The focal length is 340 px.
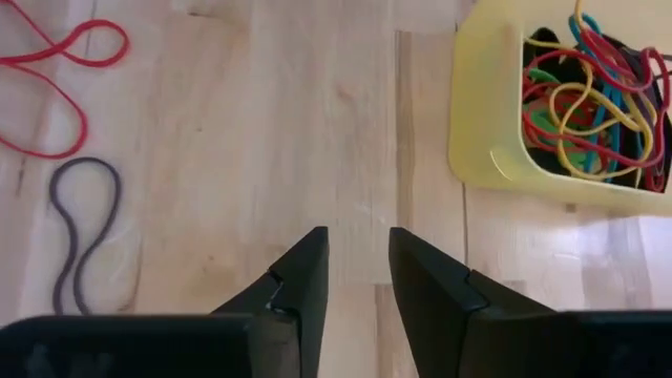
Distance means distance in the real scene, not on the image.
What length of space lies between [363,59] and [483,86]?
2.78 inches

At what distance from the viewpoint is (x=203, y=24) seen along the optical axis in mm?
184

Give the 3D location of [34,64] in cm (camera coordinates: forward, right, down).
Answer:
(16.1, -14.3, -5.9)

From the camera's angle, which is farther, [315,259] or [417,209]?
[417,209]

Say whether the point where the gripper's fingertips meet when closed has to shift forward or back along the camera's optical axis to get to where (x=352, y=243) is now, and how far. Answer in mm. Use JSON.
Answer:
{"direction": "forward", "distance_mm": 78}

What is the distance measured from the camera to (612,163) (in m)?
0.199

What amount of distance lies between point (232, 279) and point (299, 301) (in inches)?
4.69

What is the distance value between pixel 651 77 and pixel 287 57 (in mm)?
225

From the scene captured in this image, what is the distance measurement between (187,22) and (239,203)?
10.1 cm

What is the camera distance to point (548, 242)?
0.219 meters

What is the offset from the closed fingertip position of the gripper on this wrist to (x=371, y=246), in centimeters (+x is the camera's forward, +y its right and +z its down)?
(8.0, 1.0, 1.4)

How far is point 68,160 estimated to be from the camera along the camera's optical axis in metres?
0.159

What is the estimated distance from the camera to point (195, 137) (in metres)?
0.175

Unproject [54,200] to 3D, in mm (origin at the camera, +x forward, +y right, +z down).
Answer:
(155, -129, 6)

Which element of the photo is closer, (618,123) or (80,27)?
(80,27)

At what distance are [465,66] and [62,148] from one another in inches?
8.55

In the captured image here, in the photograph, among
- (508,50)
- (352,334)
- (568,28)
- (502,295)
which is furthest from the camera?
(568,28)

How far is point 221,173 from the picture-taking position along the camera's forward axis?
6.91 inches

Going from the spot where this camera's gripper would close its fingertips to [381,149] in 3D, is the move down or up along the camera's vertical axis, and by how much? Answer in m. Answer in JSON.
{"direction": "up", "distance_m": 0.041}

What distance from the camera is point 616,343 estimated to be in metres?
0.036

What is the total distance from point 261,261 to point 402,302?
9.6cm

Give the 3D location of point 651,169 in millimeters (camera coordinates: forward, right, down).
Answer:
(215, 201, -12)

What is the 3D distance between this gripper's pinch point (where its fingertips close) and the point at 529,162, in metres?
0.085

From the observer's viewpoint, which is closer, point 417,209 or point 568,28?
point 417,209

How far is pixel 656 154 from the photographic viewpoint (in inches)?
8.23

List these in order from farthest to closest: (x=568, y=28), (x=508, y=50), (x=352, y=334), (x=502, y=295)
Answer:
(x=568, y=28)
(x=352, y=334)
(x=508, y=50)
(x=502, y=295)

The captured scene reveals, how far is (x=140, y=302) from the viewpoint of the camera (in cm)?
15.8
